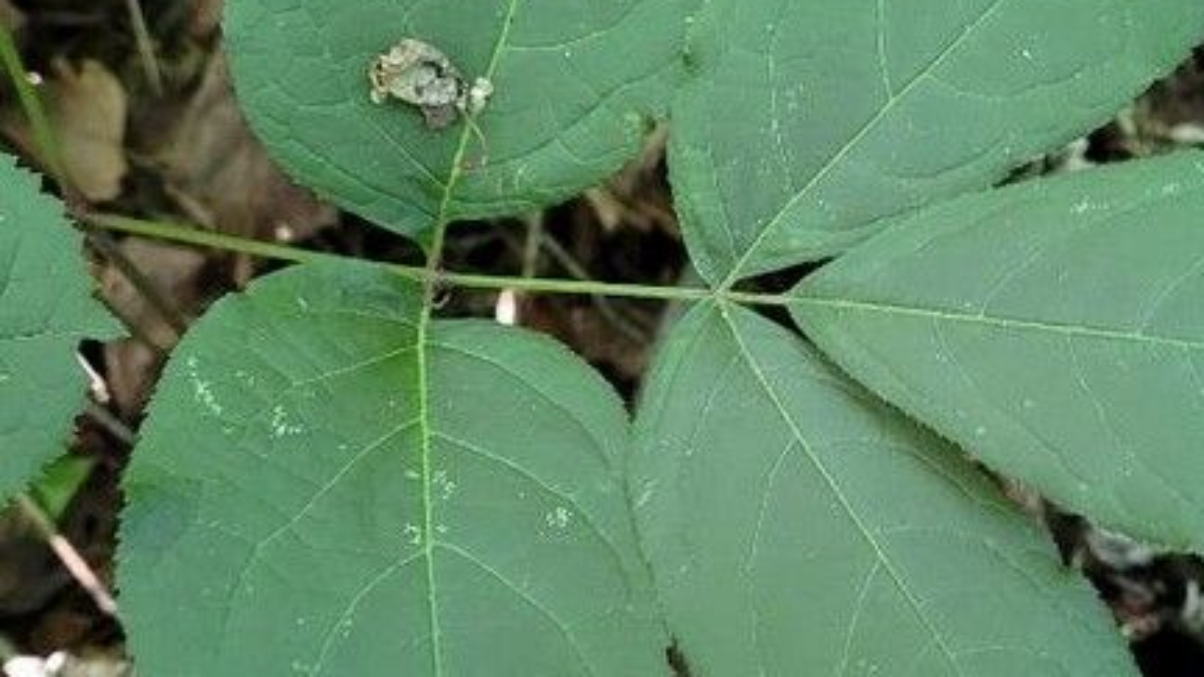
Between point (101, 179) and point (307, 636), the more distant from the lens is point (101, 179).
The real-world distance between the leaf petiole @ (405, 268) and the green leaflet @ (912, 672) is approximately 8 cm.
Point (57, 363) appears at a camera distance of 29 cm.
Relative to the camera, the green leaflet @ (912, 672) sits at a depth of 30 cm.
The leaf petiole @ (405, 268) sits 32 cm from the camera.
